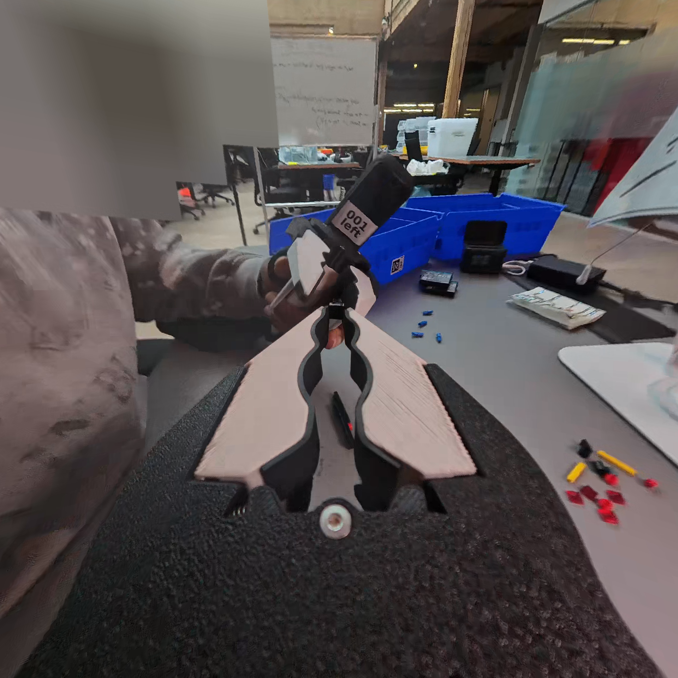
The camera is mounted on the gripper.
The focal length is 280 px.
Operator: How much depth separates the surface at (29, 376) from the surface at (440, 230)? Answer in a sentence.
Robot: The camera's distance to the surface at (440, 230) is greater than its distance to the surface at (29, 376) by 16.9 inches.
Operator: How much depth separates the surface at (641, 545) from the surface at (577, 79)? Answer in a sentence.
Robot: The camera's distance to the surface at (577, 79) is greater than its distance to the surface at (641, 545) by 150.5 inches.
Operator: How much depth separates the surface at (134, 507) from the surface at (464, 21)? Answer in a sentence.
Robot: The camera's distance to the surface at (464, 21) is greater than its distance to the surface at (134, 507) by 161.6 inches.
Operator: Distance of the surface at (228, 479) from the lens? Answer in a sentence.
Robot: The camera sees the surface at (228, 479) at a depth of 2.5 inches.
